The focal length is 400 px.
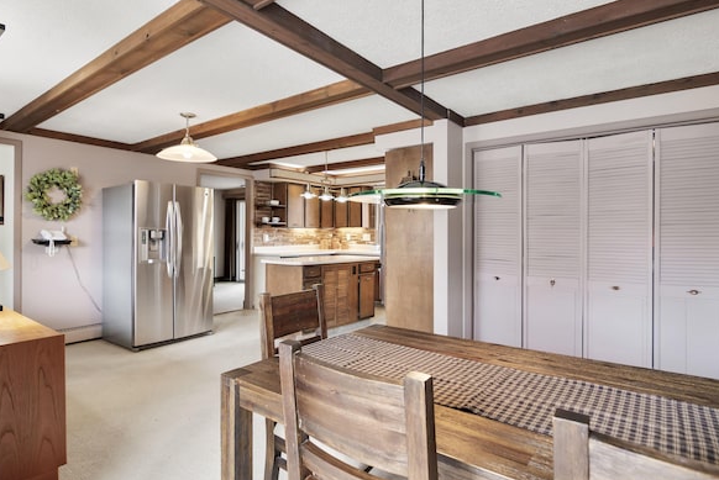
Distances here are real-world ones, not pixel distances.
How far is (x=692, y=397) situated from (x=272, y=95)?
3061 mm

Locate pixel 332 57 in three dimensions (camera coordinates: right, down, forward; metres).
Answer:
(-0.15, -1.04, 2.24)

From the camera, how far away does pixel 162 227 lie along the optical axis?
426cm

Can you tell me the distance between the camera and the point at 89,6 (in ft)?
6.20

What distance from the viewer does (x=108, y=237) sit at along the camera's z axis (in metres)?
4.50

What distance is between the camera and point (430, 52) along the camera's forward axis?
2391 mm

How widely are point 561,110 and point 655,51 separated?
0.94 metres

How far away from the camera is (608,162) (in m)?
3.22

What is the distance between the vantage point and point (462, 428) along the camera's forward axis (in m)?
1.13

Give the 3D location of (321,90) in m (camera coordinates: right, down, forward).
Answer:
(-0.29, -1.13, 2.99)

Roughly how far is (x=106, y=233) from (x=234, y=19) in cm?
369

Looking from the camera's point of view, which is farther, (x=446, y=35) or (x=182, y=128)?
(x=182, y=128)

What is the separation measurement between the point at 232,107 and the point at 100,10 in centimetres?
155

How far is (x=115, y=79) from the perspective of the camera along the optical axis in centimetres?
258

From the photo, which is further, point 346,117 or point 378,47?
point 346,117

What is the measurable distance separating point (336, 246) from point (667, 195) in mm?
5570

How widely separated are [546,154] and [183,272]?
3921 millimetres

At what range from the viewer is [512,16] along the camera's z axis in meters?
2.00

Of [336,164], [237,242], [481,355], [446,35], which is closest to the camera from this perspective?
[481,355]

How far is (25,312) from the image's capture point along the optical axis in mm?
4064

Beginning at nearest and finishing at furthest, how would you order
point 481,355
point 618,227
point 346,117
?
point 481,355 < point 618,227 < point 346,117

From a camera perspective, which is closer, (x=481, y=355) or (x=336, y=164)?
(x=481, y=355)

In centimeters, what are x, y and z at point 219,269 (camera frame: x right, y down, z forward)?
(-347, 73, 981)
